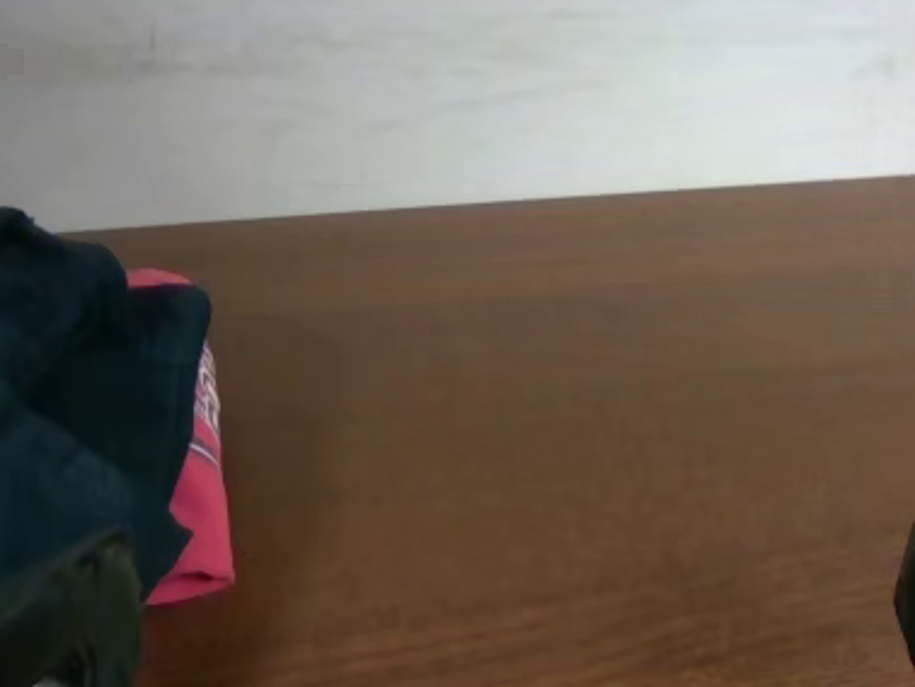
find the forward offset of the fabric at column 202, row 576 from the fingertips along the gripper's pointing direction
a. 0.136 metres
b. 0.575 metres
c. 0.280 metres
a.
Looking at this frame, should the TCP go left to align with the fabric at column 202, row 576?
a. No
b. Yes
b.
